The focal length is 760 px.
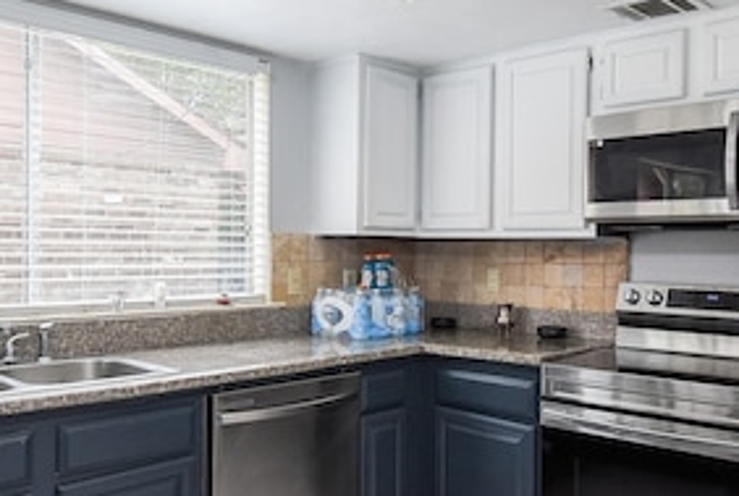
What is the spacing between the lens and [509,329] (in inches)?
134

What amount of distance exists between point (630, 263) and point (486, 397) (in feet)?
2.68

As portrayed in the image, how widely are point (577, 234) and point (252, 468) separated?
4.86 ft

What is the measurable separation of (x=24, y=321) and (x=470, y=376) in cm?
158

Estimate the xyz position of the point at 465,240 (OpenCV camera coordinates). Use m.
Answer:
(0.48, -0.04, 3.68)

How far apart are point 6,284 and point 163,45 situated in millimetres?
1079

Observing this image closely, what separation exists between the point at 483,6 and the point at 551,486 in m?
1.67

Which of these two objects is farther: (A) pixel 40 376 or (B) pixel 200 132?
(B) pixel 200 132

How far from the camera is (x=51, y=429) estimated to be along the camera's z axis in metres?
2.13

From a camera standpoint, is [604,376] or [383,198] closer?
[604,376]

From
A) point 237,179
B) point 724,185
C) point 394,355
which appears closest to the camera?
point 724,185

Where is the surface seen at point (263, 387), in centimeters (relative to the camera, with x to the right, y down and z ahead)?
(-34, 46, 255)

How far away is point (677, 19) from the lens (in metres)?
2.63

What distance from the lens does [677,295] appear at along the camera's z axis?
2.74 meters

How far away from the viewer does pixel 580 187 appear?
293cm

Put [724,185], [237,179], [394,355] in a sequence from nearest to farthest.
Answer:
1. [724,185]
2. [394,355]
3. [237,179]

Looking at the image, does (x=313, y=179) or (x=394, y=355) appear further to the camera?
(x=313, y=179)

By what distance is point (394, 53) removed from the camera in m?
3.36

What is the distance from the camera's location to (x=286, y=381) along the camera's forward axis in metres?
2.63

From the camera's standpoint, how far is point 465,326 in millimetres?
3623

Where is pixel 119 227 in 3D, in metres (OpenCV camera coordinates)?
(-0.95, -0.08, 3.07)

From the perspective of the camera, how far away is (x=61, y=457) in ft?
7.04

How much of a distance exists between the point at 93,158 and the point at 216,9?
2.40ft
